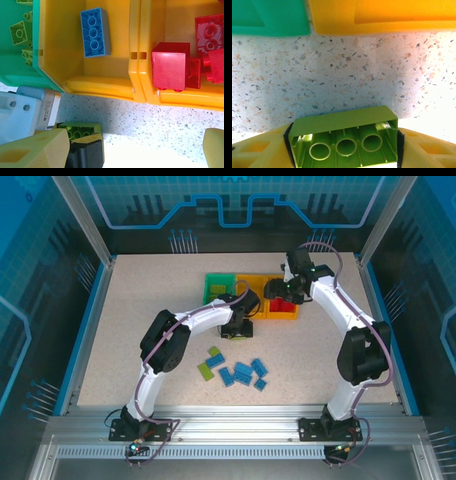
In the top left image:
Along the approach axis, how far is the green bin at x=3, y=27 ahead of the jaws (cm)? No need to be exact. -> Approx. 21 centimetres
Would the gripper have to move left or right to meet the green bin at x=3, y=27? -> Left
